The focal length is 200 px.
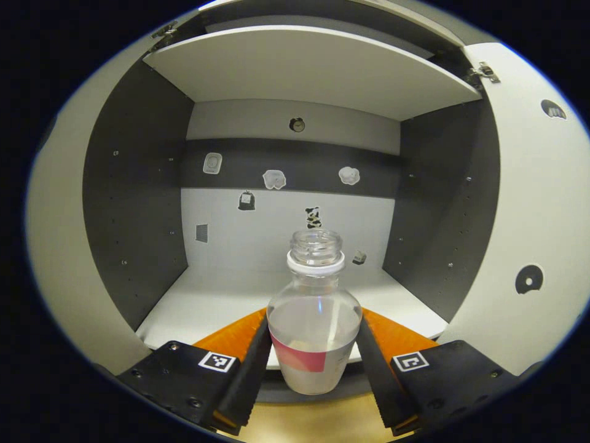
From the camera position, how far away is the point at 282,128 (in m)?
0.372

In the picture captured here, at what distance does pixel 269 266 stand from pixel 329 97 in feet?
1.455

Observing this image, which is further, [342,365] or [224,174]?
[224,174]

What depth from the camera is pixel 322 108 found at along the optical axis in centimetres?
36.1

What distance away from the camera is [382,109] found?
0.332 metres

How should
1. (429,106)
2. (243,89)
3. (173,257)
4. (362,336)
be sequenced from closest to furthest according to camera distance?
(362,336), (429,106), (243,89), (173,257)

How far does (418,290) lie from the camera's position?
30.8 centimetres

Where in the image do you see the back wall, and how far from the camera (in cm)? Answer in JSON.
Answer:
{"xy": [291, 215], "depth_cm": 42.0}

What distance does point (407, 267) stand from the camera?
1.167ft

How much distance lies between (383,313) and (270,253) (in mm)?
279

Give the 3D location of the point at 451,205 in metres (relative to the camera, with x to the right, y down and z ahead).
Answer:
(0.254, -0.031, 0.246)

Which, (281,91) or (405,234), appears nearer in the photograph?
(281,91)

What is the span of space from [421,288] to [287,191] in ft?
1.157

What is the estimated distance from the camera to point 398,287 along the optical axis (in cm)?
35.8

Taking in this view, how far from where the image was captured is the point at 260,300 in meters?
0.322

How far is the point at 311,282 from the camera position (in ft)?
0.326

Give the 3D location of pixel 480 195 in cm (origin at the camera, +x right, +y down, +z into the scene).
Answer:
(25.9, -4.4, 18.3)

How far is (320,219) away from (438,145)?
304 mm
